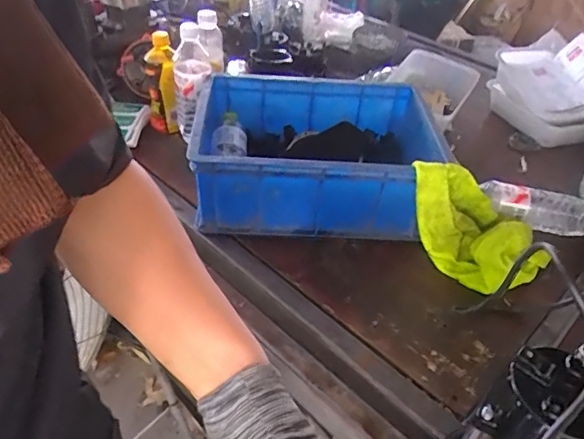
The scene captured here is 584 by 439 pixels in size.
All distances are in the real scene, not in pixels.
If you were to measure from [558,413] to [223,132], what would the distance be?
64.9 cm

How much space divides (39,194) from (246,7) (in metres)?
1.254

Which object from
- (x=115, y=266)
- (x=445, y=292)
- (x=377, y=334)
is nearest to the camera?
(x=115, y=266)

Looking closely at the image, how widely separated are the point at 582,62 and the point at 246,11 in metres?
0.804

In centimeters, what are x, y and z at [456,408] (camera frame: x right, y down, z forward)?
(19.7, 22.7, 59.3)

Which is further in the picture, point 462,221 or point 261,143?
point 261,143

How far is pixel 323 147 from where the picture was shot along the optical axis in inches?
36.24

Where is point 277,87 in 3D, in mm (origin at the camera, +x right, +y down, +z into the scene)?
(-28, -251, 939)

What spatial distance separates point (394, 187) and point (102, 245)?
46.5 cm

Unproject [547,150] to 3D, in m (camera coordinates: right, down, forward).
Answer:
(0.545, -0.146, 1.054)

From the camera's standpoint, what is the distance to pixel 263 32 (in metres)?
1.255

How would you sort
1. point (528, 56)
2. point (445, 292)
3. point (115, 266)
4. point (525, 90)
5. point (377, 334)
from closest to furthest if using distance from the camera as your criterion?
point (115, 266), point (377, 334), point (445, 292), point (528, 56), point (525, 90)

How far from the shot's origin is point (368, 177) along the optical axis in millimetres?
747

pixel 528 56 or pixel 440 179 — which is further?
pixel 528 56

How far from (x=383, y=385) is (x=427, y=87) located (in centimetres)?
68.2

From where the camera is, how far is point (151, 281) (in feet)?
1.297

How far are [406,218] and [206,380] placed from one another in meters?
0.467

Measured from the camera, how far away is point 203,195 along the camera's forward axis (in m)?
0.748

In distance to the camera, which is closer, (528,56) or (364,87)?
(364,87)

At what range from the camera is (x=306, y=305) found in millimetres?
698

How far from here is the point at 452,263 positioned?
74.6 centimetres

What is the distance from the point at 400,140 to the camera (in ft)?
3.116

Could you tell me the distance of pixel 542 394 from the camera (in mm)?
383
